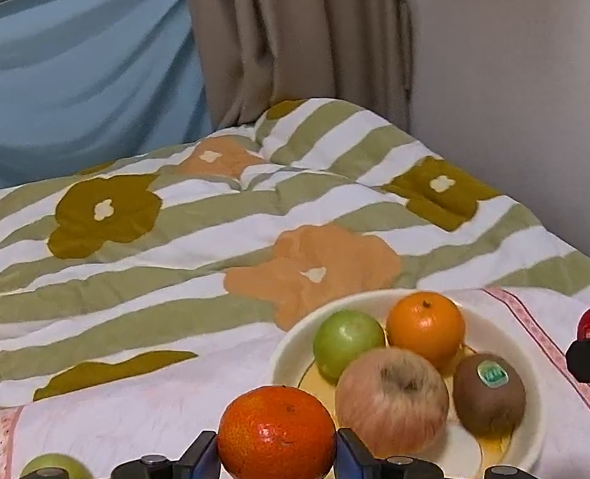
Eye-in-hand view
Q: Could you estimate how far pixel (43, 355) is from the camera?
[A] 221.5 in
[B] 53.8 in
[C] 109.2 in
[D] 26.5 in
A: [D] 26.5 in
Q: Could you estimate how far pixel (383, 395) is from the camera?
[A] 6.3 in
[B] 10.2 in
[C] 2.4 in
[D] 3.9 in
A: [B] 10.2 in
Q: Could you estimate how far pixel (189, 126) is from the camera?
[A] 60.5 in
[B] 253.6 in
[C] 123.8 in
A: [A] 60.5 in
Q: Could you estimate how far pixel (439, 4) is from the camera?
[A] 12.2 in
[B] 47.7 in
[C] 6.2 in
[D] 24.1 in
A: [B] 47.7 in
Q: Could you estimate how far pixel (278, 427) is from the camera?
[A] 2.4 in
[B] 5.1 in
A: [B] 5.1 in
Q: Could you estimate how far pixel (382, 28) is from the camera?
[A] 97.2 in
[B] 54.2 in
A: [B] 54.2 in
